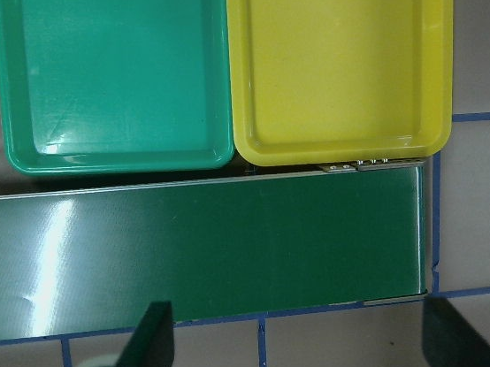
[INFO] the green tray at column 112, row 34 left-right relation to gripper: Left.
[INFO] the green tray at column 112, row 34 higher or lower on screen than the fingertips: Higher.
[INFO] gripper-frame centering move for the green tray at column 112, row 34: Left: 7.3 inches and up: 6.5 inches.
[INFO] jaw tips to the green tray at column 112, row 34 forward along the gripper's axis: 12.8 inches.
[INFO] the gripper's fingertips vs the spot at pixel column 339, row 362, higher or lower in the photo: Higher.
